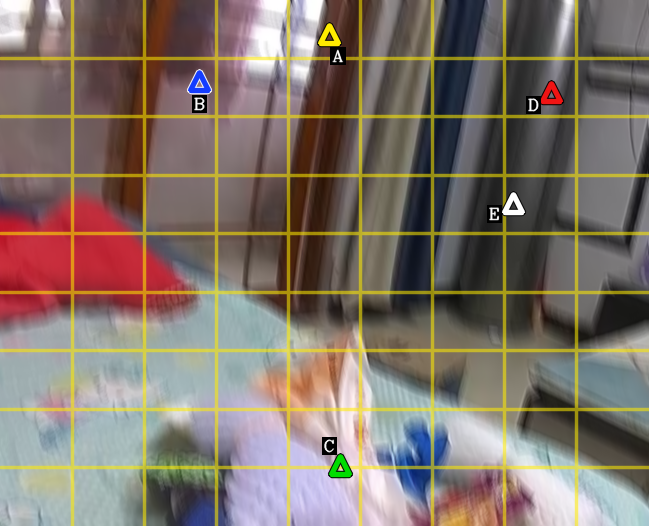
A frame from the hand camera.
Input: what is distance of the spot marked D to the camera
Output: 2.26 meters
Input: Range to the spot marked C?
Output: 0.28 meters
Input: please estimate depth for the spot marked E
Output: 2.38 meters
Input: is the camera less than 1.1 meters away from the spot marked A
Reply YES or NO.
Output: NO
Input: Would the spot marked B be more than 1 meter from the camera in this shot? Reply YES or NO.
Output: YES
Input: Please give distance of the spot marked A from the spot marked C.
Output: 2.21 meters
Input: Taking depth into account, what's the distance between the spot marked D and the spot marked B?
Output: 1.51 meters
